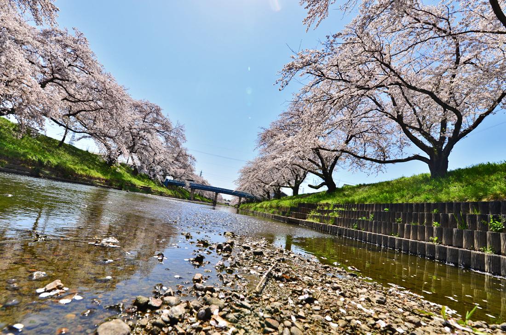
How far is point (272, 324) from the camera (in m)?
2.016
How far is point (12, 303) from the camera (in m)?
1.595
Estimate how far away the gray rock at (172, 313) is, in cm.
183.8
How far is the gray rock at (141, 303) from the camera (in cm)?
190.5
